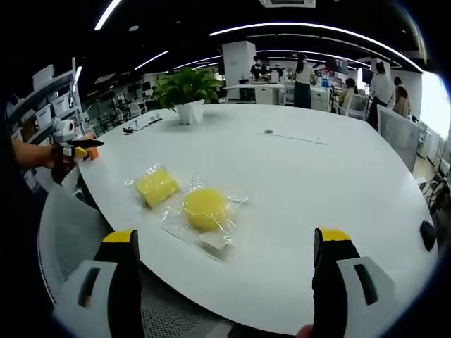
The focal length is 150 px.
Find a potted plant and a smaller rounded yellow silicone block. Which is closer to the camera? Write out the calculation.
Potted plant: pixel (184, 91), depth ≈ 67.2 cm
Smaller rounded yellow silicone block: pixel (204, 204), depth ≈ 25.1 cm
Compare the depths: 25.1 < 67.2
Closer: smaller rounded yellow silicone block
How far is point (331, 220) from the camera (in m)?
0.220
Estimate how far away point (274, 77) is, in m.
4.648
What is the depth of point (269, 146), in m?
0.478
